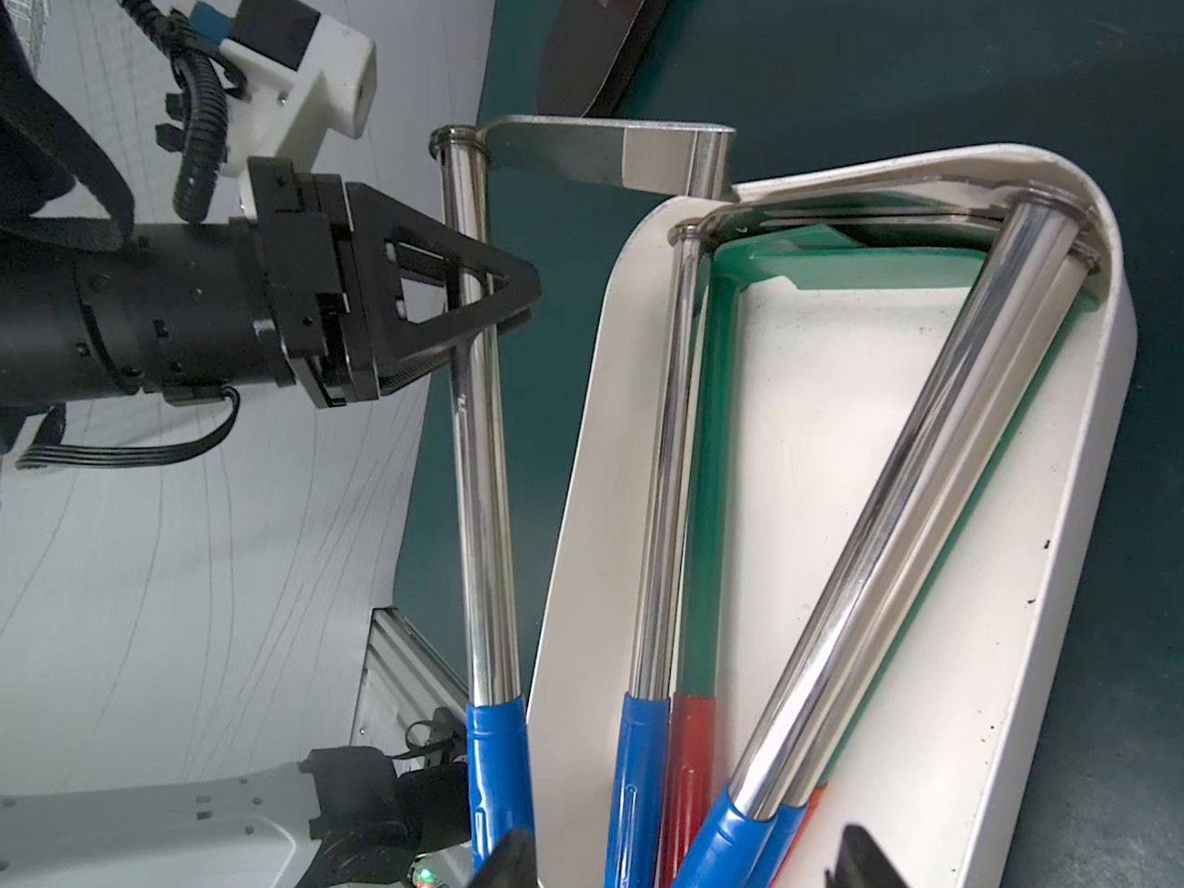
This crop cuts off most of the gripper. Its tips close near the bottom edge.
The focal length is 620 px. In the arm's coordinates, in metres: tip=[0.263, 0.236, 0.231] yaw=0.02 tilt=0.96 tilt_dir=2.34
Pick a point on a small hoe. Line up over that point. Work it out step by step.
Small hoe: at (479, 470)
Where the gripper would land: (1050, 733)
Offset right in the image: about -0.163 m
Offset up in the image: about 0.098 m
Image right, in the arm's axes = (cos(yaw), sin(yaw)) = (cos(0.02), sin(0.02)) = (1.000, 0.020)
Image up, in the arm's axes = (-sin(yaw), cos(yaw)) = (-0.020, 1.000)
Move = offset right * image right + offset up * image up = -0.163 * (1.000, 0.020) + 0.098 * (-0.020, 1.000) = (-0.165, 0.095) m
Goal = tip + move = (0.263, 0.236) + (-0.165, 0.095) = (0.098, 0.331) m
Distance to move = sqrt((-0.165)^2 + 0.095^2) = 0.190 m
Lined up already (within 0.02 m)? 0.190 >= 0.02, so no
